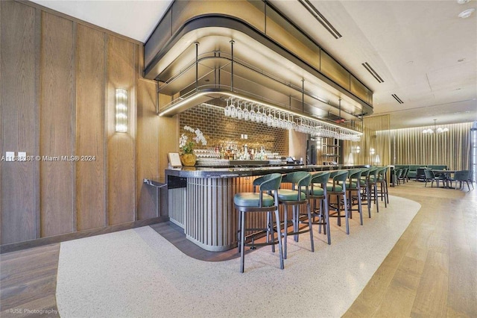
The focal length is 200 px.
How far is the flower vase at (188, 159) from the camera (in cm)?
452.3
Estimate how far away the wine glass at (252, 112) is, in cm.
385.0
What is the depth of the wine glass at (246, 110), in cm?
373.6
